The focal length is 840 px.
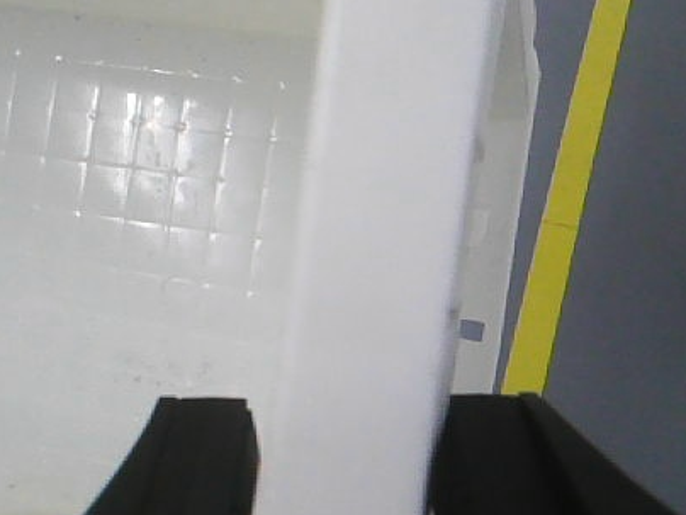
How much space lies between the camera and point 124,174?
331mm

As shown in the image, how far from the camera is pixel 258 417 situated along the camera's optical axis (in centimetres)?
32.5

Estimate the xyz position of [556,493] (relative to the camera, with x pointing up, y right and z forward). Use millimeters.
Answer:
(-26, 23, 94)

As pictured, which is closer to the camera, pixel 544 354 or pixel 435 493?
pixel 435 493

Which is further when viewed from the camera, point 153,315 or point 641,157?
point 641,157

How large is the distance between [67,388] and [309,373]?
0.271 metres

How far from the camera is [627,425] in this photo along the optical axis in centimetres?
120.2

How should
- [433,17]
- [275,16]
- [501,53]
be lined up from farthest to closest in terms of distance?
[275,16] > [501,53] > [433,17]

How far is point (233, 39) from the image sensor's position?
1.024 feet

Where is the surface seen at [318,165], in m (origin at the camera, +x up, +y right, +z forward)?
(0.010, -0.003, 0.090)

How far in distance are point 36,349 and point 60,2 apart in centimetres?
13.6

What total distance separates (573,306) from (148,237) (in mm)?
1048

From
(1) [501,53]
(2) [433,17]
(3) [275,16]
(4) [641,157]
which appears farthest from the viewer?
(4) [641,157]

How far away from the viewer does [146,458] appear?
99mm

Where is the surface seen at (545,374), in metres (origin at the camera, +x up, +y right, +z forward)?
(-0.179, 0.310, 1.294)

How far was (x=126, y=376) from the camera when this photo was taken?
0.331 m

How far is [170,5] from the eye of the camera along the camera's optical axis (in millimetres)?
294

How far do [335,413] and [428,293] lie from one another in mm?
16

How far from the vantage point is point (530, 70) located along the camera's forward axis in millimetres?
217

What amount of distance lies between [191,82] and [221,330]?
0.096 meters

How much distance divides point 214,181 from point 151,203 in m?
0.028

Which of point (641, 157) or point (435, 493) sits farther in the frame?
point (641, 157)

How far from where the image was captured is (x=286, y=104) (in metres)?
0.313
